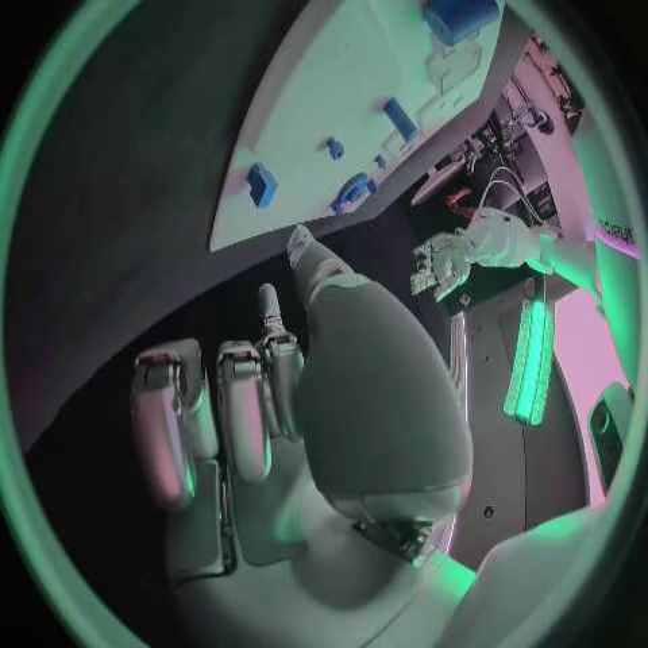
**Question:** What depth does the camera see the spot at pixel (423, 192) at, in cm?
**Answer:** 140.4 cm

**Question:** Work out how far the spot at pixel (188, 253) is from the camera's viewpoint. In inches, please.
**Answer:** 6.3 in

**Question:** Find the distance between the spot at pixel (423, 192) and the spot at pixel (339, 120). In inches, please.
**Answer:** 72.4 in

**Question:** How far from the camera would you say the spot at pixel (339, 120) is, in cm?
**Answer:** 11.7 cm

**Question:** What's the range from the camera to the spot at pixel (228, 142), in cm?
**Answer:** 9.4 cm

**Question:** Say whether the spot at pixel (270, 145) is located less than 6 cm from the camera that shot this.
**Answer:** No

